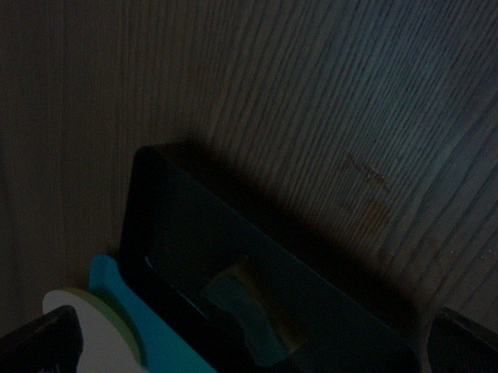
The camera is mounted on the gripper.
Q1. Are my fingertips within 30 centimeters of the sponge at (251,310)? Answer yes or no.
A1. yes

